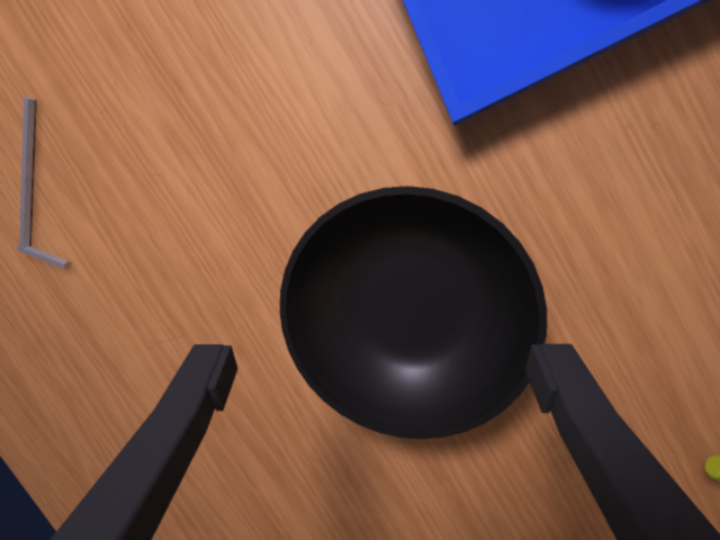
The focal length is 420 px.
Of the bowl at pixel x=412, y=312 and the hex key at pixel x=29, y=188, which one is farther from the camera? hex key
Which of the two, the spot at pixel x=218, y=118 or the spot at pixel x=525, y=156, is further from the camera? spot at pixel x=218, y=118
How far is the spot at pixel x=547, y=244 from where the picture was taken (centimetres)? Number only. 18.2
